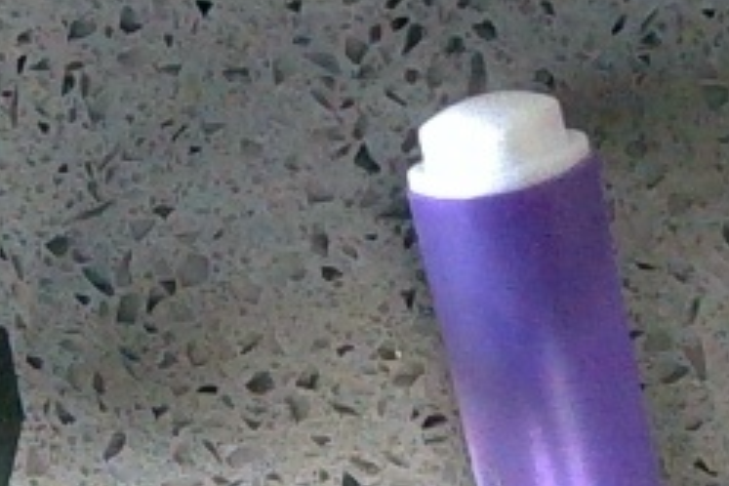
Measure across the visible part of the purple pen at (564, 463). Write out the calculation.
Real size ≈ 1.4 cm
Endpoints: (478, 481), (650, 447)
Apparent size = √((650 − 478)² + (481 − 447)²) = 175 px
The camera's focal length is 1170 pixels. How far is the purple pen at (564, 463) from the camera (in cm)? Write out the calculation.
Depth = focal length × real size / apparent size = 1170 × 1.4 / 175 = 9.4 cm
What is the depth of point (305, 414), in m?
0.107
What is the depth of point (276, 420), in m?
0.107
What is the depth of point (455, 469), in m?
0.107
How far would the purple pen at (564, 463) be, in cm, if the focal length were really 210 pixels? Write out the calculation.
Depth = focal length × real size / apparent size = 210 × 1.4 / 175 = 1.7 cm
